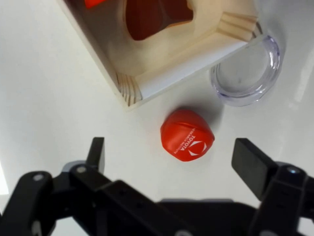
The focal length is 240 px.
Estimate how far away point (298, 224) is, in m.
0.075
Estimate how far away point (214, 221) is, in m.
0.085
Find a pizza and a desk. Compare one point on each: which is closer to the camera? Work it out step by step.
Pizza: pixel (150, 19), depth ≈ 22.3 cm
Desk: pixel (42, 81), depth ≈ 25.5 cm
Compare the depths: 22.3 < 25.5
Answer: pizza
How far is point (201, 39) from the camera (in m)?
0.246
